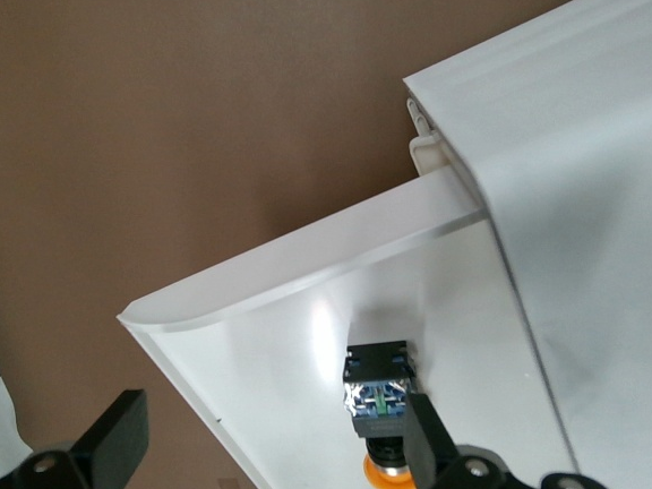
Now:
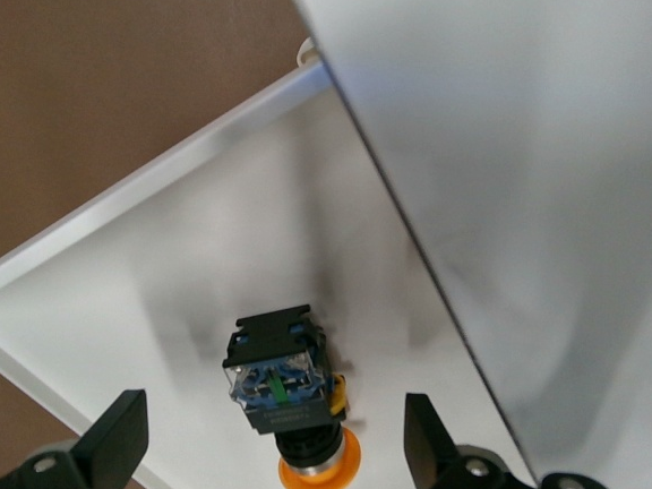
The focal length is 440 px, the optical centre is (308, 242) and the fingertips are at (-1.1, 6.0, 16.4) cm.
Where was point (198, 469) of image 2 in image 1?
[288, 462]
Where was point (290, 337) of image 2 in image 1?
[393, 365]
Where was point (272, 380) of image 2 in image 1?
[378, 397]
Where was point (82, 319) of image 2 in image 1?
[229, 335]
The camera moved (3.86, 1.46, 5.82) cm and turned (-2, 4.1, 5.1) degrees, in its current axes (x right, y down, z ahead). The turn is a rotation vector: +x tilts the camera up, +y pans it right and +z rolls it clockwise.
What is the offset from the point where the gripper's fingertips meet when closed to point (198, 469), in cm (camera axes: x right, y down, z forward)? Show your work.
In image 1: (288, 462)
Lens distortion: small
Without the rotation = (288, 462) rotated by (2, -4.1, -5.1) degrees = (276, 446)
Disparity in x = 276 - 198 = 78 px
Pixels from centre = 276 - 308 = -32 px
Depth = (focal length · move right - pixels from centre · move ahead) / disparity = (440 · 3.86 - (-32) · 5.82) / 78 = (1698.4 - (-186.24)) / 78 = 1884.64 / 78 = 24.2 cm
Right of the camera = (x - centre x) · depth / focal length = (198 - 308) · 24.2 / 440 = -6.0 cm
Down from the camera = (y - centre y) · depth / focal length = (469 - 242) · 24.2 / 440 = 12.5 cm
Offset = (right, down, depth) - fingertips = (-6.0, 12.5, 24.2) - (-1.1, 6.0, 16.4) = (-4.9, 6.5, 7.8) cm
Would closing now pinch that exact spot? no
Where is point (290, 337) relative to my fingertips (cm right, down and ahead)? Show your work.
In image 1: (393, 365)
Lens distortion: small
Without the rotation = (393, 365) rotated by (2, -4.1, -5.1) degrees = (370, 341)
Disparity in x = 370 - 290 = 80 px
Pixels from centre = 370 - 308 = 62 px
Depth = (focal length · move right - pixels from centre · move ahead) / disparity = (440 · 3.86 - 62 · 5.82) / 80 = (1698.4 - 360.84) / 80 = 1337.56 / 80 = 16.7 cm
Right of the camera = (x - centre x) · depth / focal length = (290 - 308) · 16.7 / 440 = -0.7 cm
Down from the camera = (y - centre y) · depth / focal length = (337 - 242) · 16.7 / 440 = 3.6 cm
Offset = (right, down, depth) - fingertips = (-0.7, 3.6, 16.7) - (-1.1, 6.0, 16.4) = (0.4, -2.4, 0.3) cm
Would closing now pinch that exact spot? no
